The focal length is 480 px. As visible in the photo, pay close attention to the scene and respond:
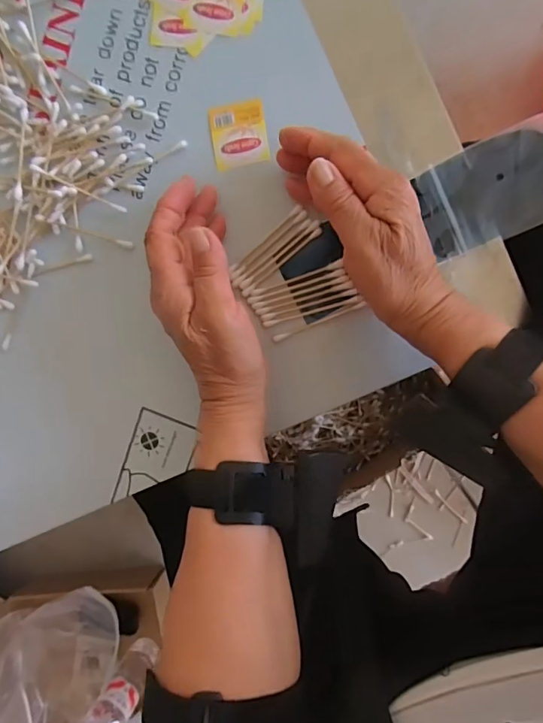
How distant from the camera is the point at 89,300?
366 mm

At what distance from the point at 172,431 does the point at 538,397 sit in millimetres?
249

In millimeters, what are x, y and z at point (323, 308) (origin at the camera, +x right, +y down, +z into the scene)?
(38, -39, 348)

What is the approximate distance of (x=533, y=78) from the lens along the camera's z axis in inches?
28.22

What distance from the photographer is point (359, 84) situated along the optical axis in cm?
32.9

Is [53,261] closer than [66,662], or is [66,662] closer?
[53,261]

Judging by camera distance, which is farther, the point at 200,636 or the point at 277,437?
the point at 277,437

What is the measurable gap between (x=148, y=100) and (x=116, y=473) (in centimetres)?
28.2

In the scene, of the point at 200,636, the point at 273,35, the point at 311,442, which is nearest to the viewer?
the point at 200,636

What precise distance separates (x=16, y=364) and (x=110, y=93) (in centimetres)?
21.7

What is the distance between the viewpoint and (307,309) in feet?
1.146

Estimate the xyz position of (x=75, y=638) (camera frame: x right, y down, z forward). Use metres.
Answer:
(-0.341, 0.482, 0.833)

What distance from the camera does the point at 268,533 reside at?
0.281m

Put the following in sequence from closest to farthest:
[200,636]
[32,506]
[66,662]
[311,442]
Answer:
[200,636], [32,506], [311,442], [66,662]

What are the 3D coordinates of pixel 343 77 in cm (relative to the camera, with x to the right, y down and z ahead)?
(5.0, -19.6, 33.0)

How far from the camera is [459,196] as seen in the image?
324 mm

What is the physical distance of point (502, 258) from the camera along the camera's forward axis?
1.082ft

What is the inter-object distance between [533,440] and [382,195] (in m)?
0.152

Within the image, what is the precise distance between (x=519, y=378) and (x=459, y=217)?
0.440 ft

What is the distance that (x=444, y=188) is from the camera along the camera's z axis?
32.5 cm

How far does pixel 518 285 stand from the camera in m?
0.328

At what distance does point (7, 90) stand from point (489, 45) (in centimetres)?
72.1

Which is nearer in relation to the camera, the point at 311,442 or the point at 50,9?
the point at 50,9
